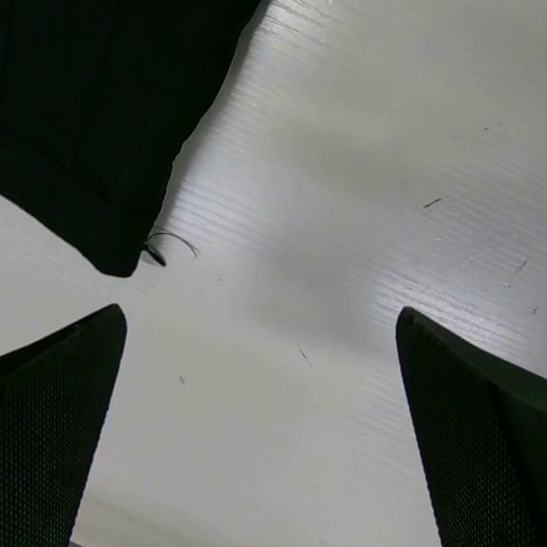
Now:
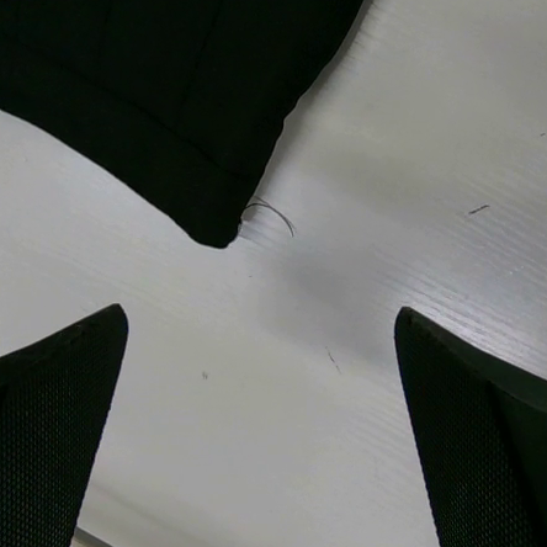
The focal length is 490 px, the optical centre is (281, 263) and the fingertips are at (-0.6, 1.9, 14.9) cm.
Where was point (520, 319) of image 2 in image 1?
[479, 305]
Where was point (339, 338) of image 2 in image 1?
[309, 334]
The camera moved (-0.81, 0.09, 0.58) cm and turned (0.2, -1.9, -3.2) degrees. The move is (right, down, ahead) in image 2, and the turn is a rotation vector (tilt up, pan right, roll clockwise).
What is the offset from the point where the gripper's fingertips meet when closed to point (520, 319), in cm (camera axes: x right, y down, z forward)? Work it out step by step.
In image 1: (479, 305)
Lens distortion: small
Without the rotation = (479, 305) rotated by (-0.2, 1.9, 3.2) degrees = (495, 319)
Disparity in x = 495 − 520 = -25 px
Pixels from centre = 495 − 281 = 214 px
Depth = (focal length × move right − pixels from centre × move ahead) / disparity = (490 × (-0.81) − 214 × 0.58) / (-25) = (-396.9 − 124.12) / (-25) = -521.02 / (-25) = 20.8 cm
Right of the camera = (x − centre x) × depth / focal length = (520 − 281) × 20.8 / 490 = 10.1 cm
Down from the camera = (y − centre y) × depth / focal length = (319 − 263) × 20.8 / 490 = 2.4 cm
Offset = (right, down, depth) − fingertips = (10.1, 2.4, 20.8) − (-0.6, 1.9, 14.9) = (10.7, 0.5, 5.9) cm
If I closed now, would that point be between the fingertips? no
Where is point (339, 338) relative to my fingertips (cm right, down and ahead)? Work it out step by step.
In image 1: (309, 334)
Lens distortion: small
Without the rotation = (309, 334) rotated by (-0.2, 1.9, 3.2) degrees = (321, 338)
Disparity in x = 321 − 339 = -18 px
Pixels from centre = 321 − 281 = 40 px
Depth = (focal length × move right − pixels from centre × move ahead) / disparity = (490 × (-0.81) − 40 × 0.58) / (-18) = (-396.9 − 23.2) / (-18) = -420.1 / (-18) = 23.3 cm
Right of the camera = (x − centre x) × depth / focal length = (339 − 281) × 23.3 / 490 = 2.8 cm
Down from the camera = (y − centre y) × depth / focal length = (338 − 263) × 23.3 / 490 = 3.6 cm
Offset = (right, down, depth) − fingertips = (2.8, 3.6, 23.3) − (-0.6, 1.9, 14.9) = (3.4, 1.7, 8.4) cm
If I closed now, would that point be between the fingertips? no
